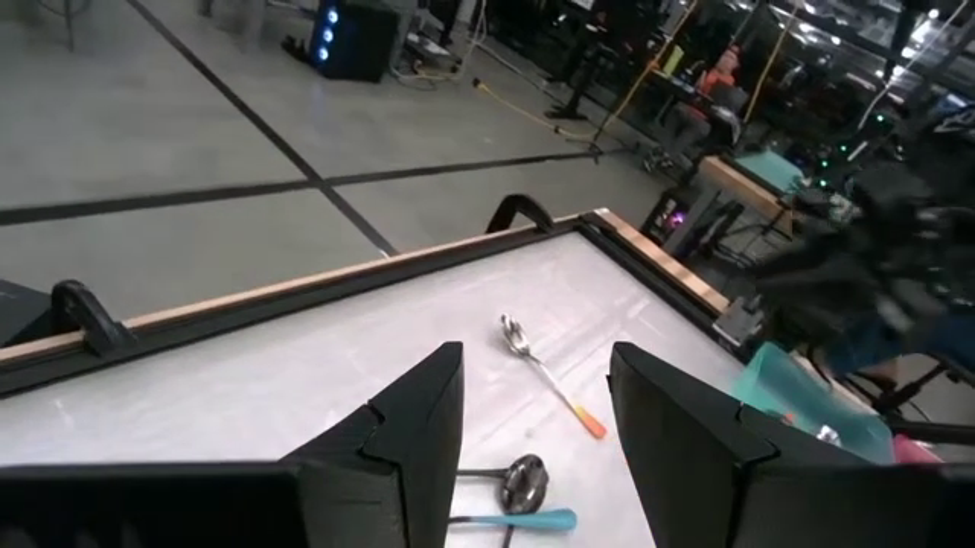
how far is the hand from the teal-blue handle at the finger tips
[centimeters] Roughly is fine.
35 cm
